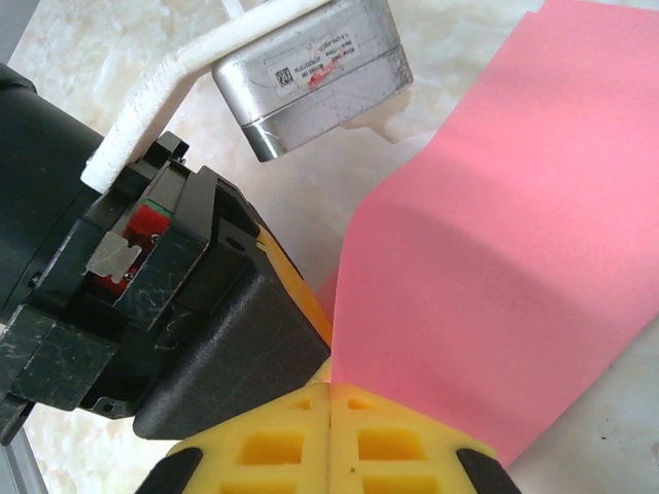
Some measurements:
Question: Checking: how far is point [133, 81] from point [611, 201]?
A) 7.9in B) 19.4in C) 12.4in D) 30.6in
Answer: C)

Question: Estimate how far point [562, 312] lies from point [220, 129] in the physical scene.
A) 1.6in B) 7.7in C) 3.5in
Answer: B)

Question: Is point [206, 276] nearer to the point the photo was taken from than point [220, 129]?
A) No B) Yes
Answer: B)

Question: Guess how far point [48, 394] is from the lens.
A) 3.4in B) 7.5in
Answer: A)

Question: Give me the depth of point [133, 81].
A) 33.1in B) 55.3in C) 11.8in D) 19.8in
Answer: C)

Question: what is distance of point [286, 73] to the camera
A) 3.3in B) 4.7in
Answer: A)

